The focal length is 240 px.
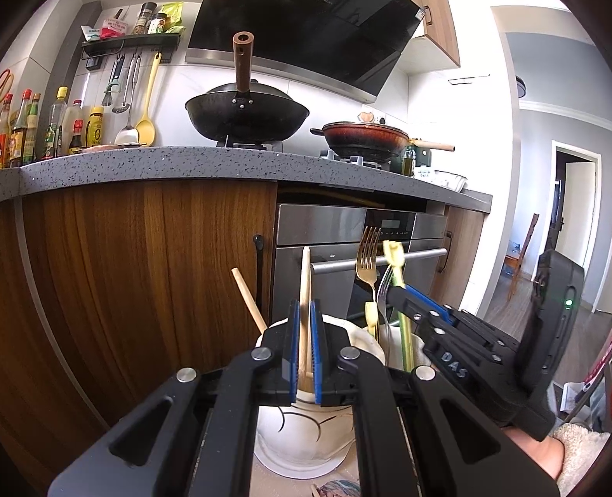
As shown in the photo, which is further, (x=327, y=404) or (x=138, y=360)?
(x=138, y=360)

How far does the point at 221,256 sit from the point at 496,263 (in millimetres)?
1172

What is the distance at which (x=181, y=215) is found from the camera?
0.321 m

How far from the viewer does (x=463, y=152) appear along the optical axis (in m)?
0.947

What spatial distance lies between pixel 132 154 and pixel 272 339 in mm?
304

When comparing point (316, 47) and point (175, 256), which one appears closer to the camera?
point (175, 256)

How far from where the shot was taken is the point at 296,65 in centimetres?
76.6

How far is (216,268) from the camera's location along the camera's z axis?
375 millimetres

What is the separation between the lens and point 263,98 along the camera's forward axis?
0.466 metres

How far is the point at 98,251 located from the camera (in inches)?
10.32

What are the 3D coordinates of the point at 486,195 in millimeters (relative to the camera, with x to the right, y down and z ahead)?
(847, -250, 869)

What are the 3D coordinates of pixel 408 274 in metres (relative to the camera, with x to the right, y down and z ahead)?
(0.299, 0.075, 0.653)

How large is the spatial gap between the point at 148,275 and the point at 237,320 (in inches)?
7.23

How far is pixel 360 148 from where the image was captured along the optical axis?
0.735 metres

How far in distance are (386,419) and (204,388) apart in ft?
0.186

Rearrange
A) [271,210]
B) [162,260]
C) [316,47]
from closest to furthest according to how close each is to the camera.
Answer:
[162,260]
[271,210]
[316,47]

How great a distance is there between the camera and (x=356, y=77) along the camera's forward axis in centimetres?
87.8

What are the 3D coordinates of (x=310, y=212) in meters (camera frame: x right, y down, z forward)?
(0.009, -0.065, 0.433)

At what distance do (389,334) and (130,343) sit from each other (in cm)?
42.4

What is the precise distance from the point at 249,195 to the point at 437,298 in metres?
0.815

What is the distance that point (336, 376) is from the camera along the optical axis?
71mm

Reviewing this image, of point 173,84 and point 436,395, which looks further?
point 173,84

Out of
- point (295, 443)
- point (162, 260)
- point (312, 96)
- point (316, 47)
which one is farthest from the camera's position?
point (312, 96)
